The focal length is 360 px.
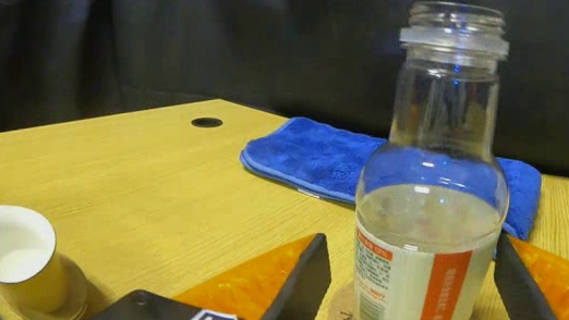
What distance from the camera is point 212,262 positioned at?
26.7cm

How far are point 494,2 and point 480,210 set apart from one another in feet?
1.25

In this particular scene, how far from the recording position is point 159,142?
54.3 cm

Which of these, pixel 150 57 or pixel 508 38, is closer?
pixel 508 38

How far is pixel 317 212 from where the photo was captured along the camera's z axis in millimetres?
343

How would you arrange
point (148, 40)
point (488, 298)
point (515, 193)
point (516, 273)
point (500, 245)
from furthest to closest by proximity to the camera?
point (148, 40)
point (515, 193)
point (488, 298)
point (500, 245)
point (516, 273)

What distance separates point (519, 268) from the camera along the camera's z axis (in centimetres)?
10.3

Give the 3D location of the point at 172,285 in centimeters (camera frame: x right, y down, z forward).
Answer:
(-9.2, 10.6, 23.7)

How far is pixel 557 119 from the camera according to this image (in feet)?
1.10

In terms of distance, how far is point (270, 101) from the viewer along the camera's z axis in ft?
2.25

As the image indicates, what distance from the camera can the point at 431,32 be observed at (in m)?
0.10

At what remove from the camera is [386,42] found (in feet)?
1.52

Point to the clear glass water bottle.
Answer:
(432,236)

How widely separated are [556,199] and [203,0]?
0.82 meters

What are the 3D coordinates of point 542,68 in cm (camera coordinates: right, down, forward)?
(30.8, -12.1, 32.3)

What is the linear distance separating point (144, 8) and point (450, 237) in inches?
37.36

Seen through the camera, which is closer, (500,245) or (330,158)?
(500,245)

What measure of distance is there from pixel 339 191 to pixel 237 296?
0.26 metres
